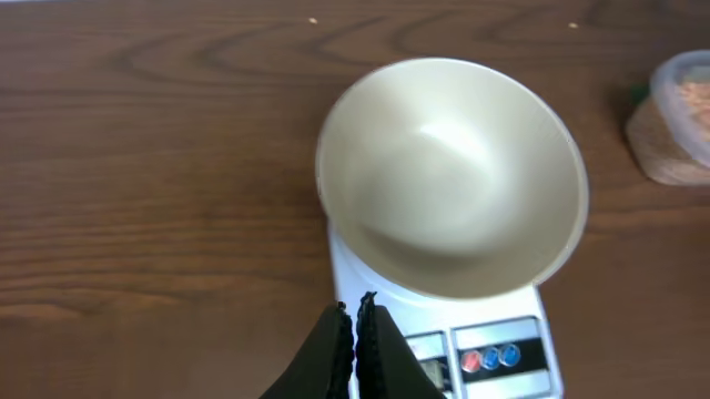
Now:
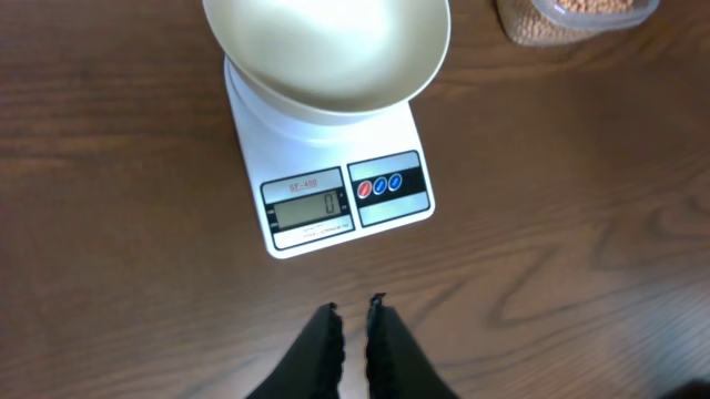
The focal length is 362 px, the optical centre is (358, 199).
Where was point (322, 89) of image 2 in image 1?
[427, 243]
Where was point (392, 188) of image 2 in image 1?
[505, 363]
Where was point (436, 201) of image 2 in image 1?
[563, 382]
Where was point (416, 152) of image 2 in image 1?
[535, 318]
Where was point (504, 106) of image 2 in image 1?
[647, 260]
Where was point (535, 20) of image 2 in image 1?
[685, 163]
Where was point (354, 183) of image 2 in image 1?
[459, 352]
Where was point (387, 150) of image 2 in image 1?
[499, 314]
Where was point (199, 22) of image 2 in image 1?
[311, 166]
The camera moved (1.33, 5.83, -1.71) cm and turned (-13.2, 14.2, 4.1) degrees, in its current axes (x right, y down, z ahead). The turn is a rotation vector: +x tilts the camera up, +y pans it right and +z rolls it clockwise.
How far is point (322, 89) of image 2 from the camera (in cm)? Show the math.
In image 1: (427, 243)
Lens distortion: small
Corrected for the turn = (427, 243) rotated by (13.2, -14.2, -4.1) degrees = (336, 157)
Parallax in y = 157 − 89 = 68 px
Pixels from centre = 157 − 199 = -42 px
Depth = (focal length × move down − pixels from centre × move ahead) ÷ parallax = (362 × 5.83 − (-42) × (-1.71)) ÷ 68 = (2110.46 − 71.82) ÷ 68 = 2038.64 ÷ 68 = 30.0 cm
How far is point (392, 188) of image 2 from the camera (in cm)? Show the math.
In image 1: (505, 363)
Lens distortion: small
Corrected for the turn = (505, 363) rotated by (13.2, -14.2, -4.1) degrees = (409, 257)
Parallax in y = 257 − 188 = 69 px
Pixels from centre = 257 − 199 = 58 px
Depth = (focal length × move down − pixels from centre × move ahead) ÷ parallax = (362 × 5.83 − 58 × (-1.71)) ÷ 69 = (2110.46 − (-99.18)) ÷ 69 = 2209.64 ÷ 69 = 32.0 cm
